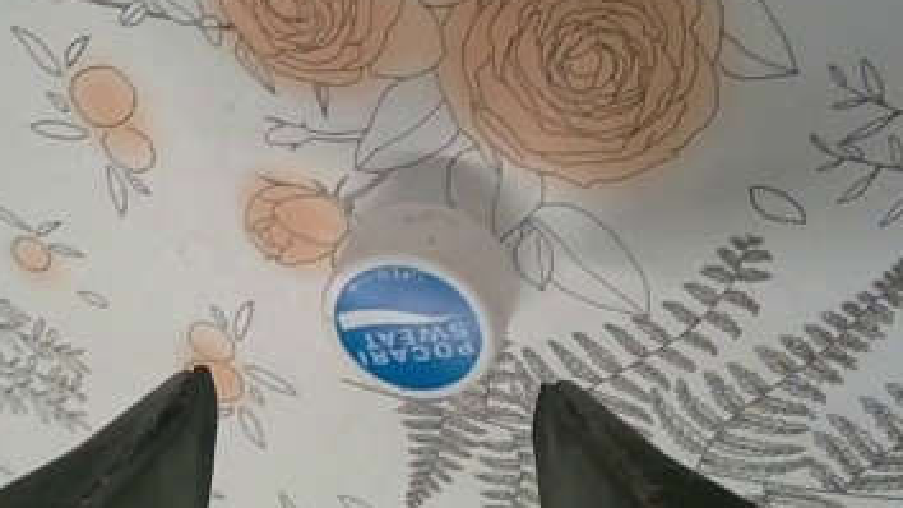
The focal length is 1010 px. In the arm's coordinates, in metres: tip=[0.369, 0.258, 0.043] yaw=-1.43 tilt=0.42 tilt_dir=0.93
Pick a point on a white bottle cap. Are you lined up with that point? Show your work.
White bottle cap: pixel (424, 284)
Spot straight below the gripper: (395, 348)
Error right in the picture ≈ 0.004 m
Error up in the picture ≈ 0.013 m
Picture right, in the arm's axes = (cos(yaw), sin(yaw)) = (cos(-1.43), sin(-1.43)) = (0.140, -0.990)
Picture up, in the arm's axes = (-sin(yaw), cos(yaw)) = (0.990, 0.140)
Move = error right × picture right + error up × picture up = 0.004 × (0.140, -0.990) + 0.013 × (0.990, 0.140) = (0.013, -0.002) m
New position = tip + move = (0.369, 0.258) + (0.013, -0.002) = (0.382, 0.256) m
Distance to move = √(0.013² + (-0.002)²) = 0.013 m
Lined up (within 0.02 m)? 0.013 < 0.02, so yes
